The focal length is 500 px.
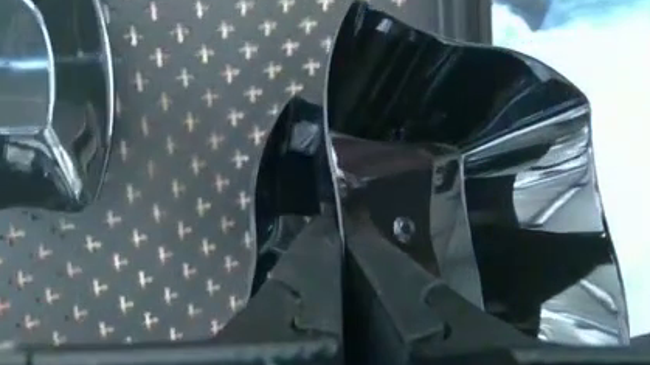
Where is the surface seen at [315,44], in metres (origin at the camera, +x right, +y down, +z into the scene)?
(-0.004, -0.054, 0.193)

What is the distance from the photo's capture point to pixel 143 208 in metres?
0.181

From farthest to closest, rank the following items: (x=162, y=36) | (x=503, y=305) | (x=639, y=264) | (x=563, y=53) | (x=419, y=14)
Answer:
1. (x=639, y=264)
2. (x=563, y=53)
3. (x=419, y=14)
4. (x=162, y=36)
5. (x=503, y=305)

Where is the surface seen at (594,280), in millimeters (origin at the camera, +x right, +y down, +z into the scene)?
(70, 25, 135)

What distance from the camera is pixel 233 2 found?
0.591ft

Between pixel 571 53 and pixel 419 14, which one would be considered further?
pixel 571 53

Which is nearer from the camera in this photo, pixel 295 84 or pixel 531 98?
pixel 531 98

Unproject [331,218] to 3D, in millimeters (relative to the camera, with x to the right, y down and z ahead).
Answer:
(1, 7, 105)

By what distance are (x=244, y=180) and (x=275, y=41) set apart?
0.055 metres

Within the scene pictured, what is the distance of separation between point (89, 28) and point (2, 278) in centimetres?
9.1

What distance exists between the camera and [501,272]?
0.137 metres

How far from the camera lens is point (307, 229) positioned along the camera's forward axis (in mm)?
99

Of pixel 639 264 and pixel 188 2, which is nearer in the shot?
pixel 188 2

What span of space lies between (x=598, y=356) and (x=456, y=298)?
0.114 feet

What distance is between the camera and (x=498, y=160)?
141 mm

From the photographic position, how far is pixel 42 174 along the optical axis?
0.463 feet

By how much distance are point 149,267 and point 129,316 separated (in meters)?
0.019

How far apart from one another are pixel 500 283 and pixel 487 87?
0.052m

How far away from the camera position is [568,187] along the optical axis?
140 mm

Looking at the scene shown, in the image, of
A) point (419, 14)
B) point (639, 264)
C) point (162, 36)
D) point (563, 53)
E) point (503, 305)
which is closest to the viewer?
point (503, 305)

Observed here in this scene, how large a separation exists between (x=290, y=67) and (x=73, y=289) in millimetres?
113

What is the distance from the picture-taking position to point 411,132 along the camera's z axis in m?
0.140

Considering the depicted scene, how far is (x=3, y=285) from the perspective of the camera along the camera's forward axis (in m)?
0.168
